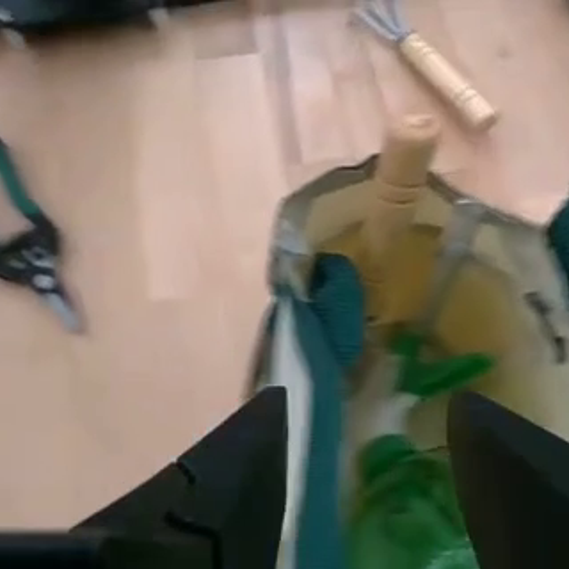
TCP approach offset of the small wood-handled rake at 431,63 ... 33.9 cm.
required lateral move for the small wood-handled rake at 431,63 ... Right.
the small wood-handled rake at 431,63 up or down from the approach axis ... Up.
